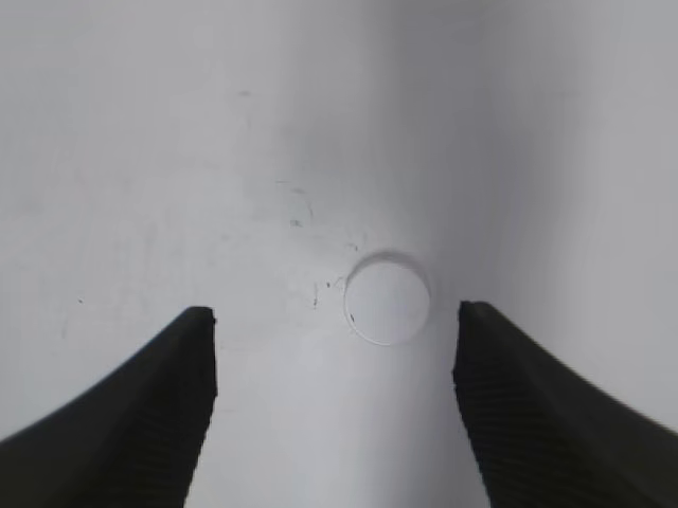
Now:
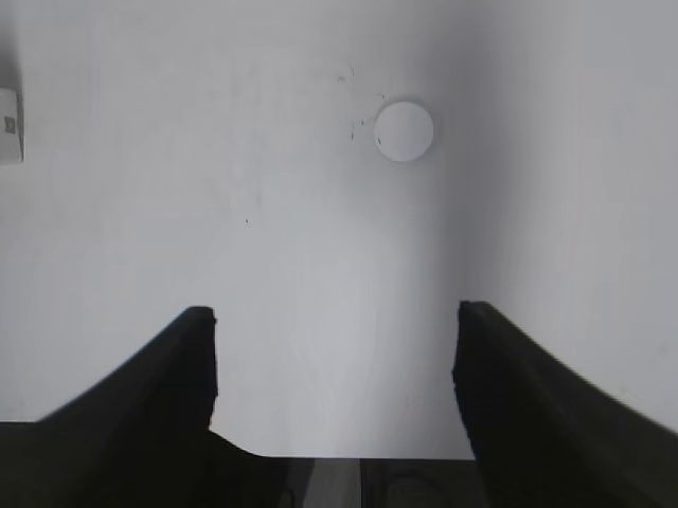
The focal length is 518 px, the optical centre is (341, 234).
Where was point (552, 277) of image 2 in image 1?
hidden
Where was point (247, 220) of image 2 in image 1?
hidden
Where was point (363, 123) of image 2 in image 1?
[330, 287]
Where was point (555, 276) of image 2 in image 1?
hidden
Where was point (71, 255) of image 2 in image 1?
out of view
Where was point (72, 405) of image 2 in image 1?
on the gripper
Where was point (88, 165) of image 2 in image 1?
out of view
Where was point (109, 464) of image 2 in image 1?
on the gripper
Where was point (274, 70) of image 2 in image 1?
[203, 215]
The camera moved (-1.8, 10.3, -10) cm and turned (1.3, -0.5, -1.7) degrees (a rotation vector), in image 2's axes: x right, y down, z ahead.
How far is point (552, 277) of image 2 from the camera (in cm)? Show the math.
Same point in image 1: hidden, so can't triangulate
Depth by eye: about 33.8 cm
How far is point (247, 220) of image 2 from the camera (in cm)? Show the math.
Same point in image 1: hidden, so can't triangulate
Depth by eye: about 35.7 cm
